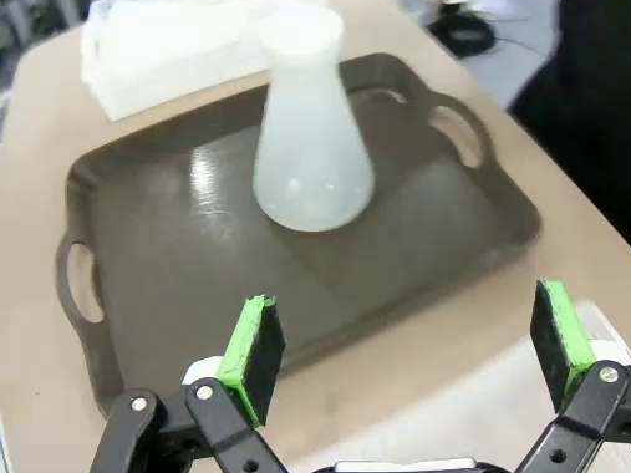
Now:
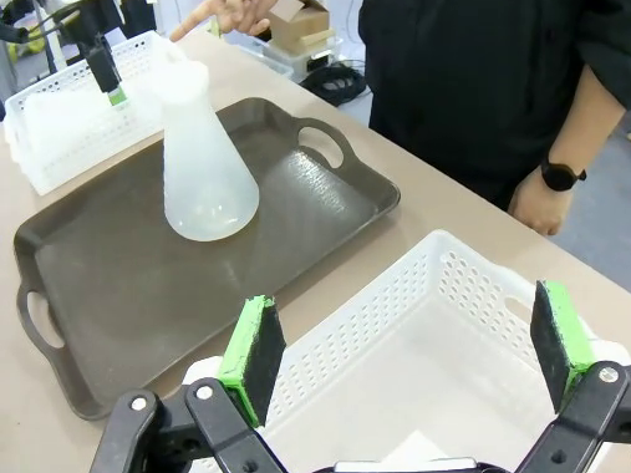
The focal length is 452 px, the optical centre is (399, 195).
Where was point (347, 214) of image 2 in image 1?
[473, 234]
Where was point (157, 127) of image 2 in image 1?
[266, 64]
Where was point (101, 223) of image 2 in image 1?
[175, 173]
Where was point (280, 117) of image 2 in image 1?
[414, 85]
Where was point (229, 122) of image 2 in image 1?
[352, 77]
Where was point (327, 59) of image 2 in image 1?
[460, 6]
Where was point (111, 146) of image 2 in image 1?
[205, 78]
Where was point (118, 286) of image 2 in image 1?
[180, 261]
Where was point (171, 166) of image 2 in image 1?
[268, 138]
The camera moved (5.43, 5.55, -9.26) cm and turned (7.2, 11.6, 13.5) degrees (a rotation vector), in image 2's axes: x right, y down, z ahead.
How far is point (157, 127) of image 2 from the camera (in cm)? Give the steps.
Same point in image 1: (266, 64)
Lens distortion: too large to triangulate
Depth by eye ≈ 57.3 cm
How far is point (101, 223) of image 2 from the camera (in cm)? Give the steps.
Same point in image 1: (175, 173)
Lens distortion: too large to triangulate
Depth by eye ≈ 44.8 cm
